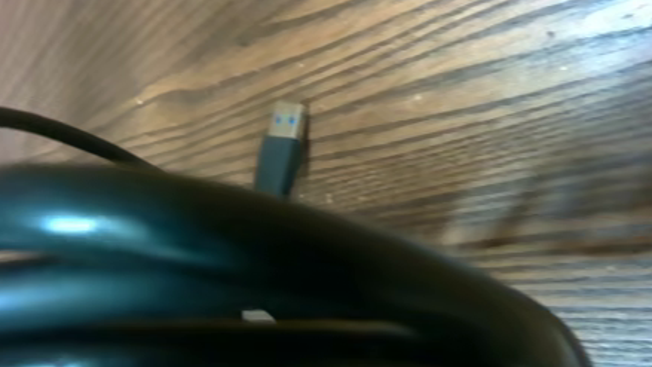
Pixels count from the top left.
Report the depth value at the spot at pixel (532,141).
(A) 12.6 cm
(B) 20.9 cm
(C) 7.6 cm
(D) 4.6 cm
(A) 12.6 cm
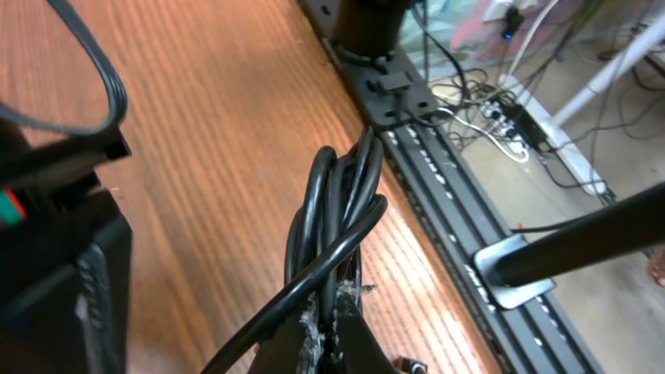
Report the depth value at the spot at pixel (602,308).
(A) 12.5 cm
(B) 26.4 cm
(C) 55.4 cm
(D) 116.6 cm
(D) 116.6 cm
